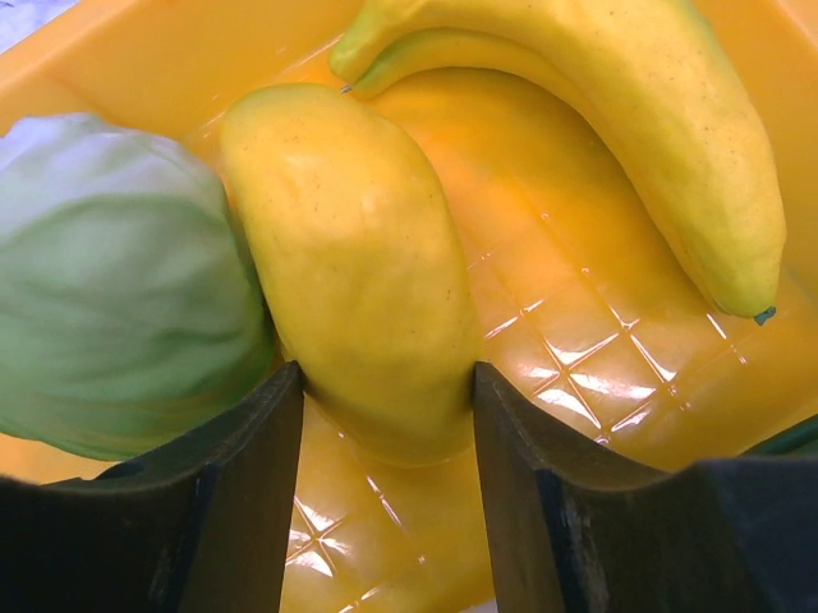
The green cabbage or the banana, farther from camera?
The more distant is the banana.
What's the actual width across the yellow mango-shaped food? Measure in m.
Approximately 0.052 m.
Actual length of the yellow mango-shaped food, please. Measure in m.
Approximately 0.112 m.
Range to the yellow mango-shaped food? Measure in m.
Approximately 0.118 m.
